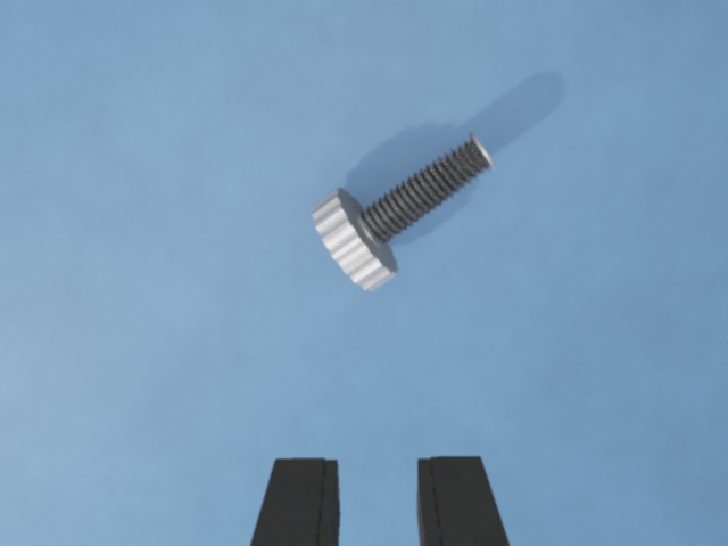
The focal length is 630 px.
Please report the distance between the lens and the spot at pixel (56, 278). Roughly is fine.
326 mm
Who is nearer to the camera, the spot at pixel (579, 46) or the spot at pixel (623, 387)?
the spot at pixel (579, 46)
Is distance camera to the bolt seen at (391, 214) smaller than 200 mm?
no
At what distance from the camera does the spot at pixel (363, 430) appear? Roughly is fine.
358 mm
